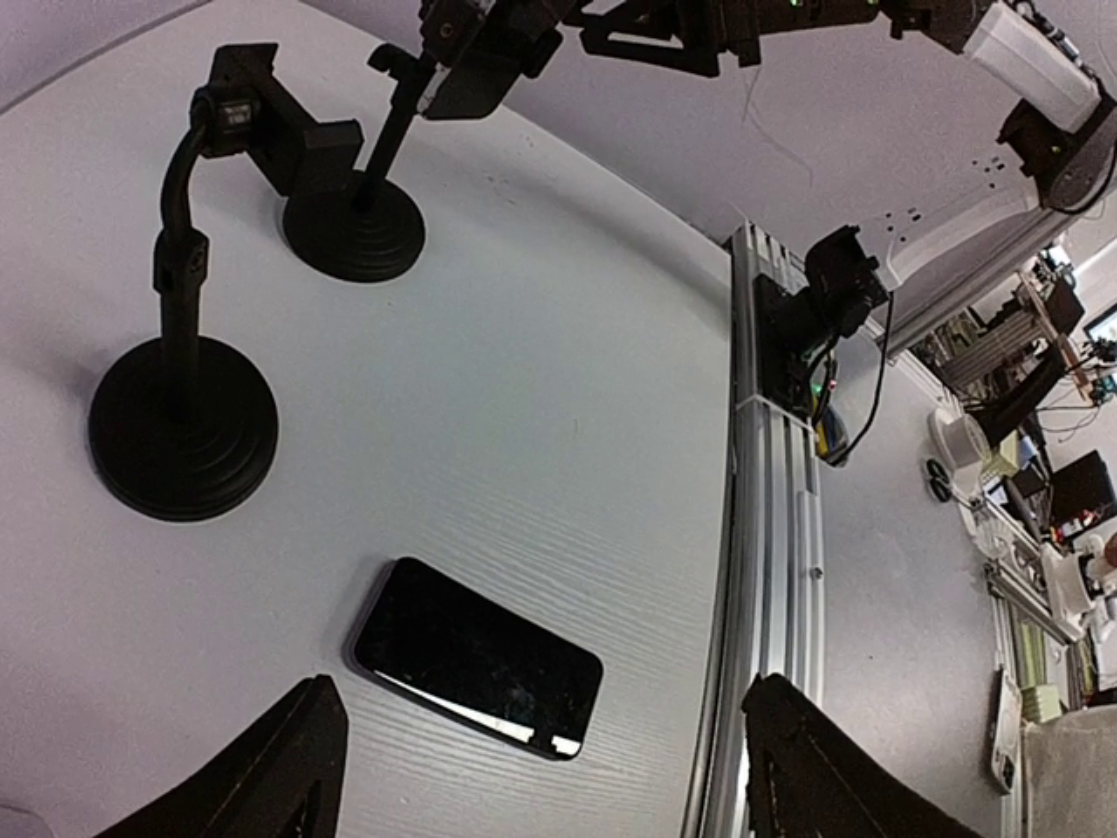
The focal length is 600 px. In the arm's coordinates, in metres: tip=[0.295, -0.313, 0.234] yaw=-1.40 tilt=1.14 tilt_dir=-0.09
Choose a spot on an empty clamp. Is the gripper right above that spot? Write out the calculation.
Empty clamp: pixel (262, 131)
Where the gripper would land: (330, 747)
Error right in the image: about -0.092 m
Error up in the image: about 0.160 m
Image right, in the arm's axes = (cos(yaw), sin(yaw)) = (cos(-1.40), sin(-1.40)) = (0.170, -0.985)
Image up, in the arm's axes = (-sin(yaw), cos(yaw)) = (0.985, 0.170)
Move = error right * image right + error up * image up = -0.092 * (0.170, -0.985) + 0.160 * (0.985, 0.170) = (0.142, 0.118) m
Goal = tip + move = (0.295, -0.313) + (0.142, 0.118) = (0.437, -0.195) m
Length of the move = sqrt(0.142^2 + 0.118^2) = 0.185 m
Lined up (within 0.02 m)? 0.185 >= 0.02, so no
